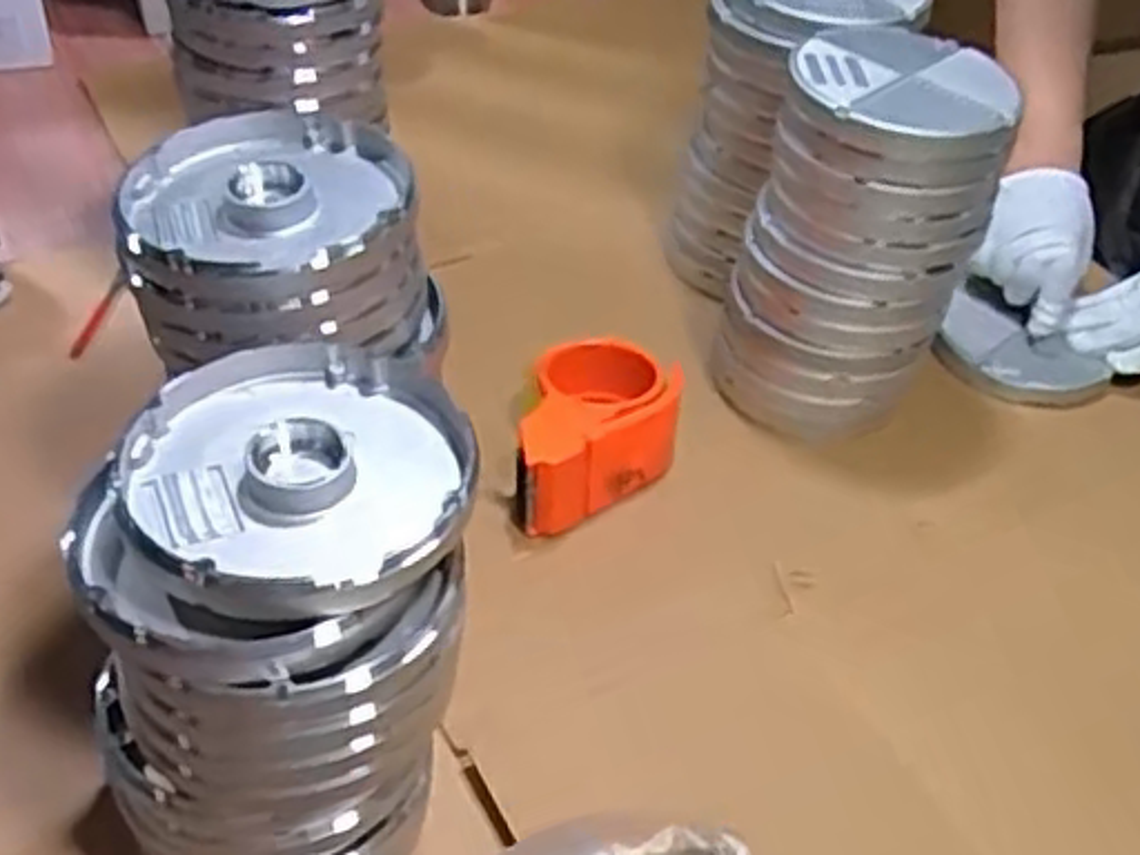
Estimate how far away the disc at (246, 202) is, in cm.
59.4
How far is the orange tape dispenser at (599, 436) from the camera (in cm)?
76.6
